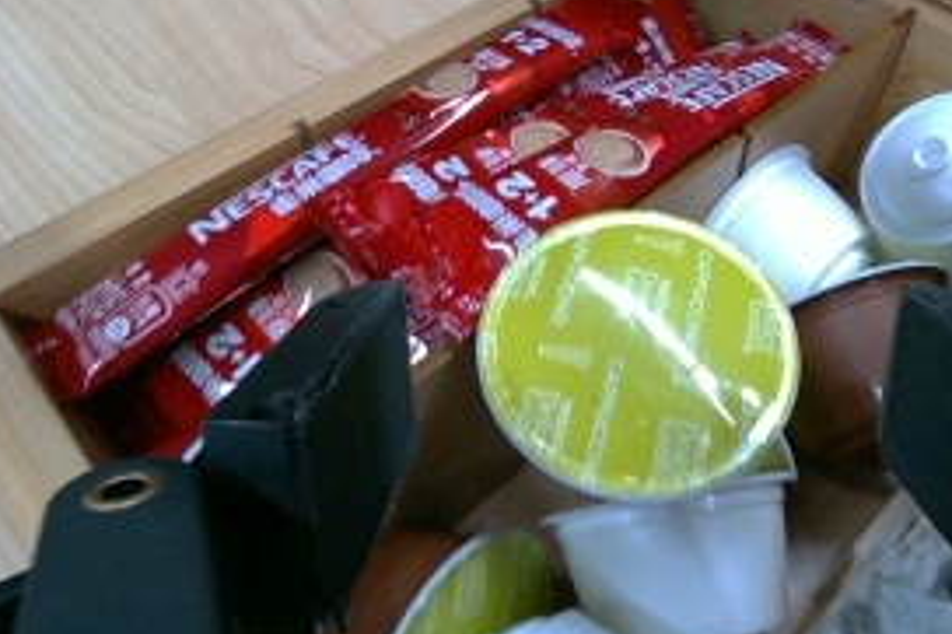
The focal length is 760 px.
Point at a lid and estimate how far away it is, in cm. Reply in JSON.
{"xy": [635, 369], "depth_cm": 12.1}
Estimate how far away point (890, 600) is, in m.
0.12
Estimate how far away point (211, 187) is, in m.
0.16
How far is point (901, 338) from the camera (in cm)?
9.4
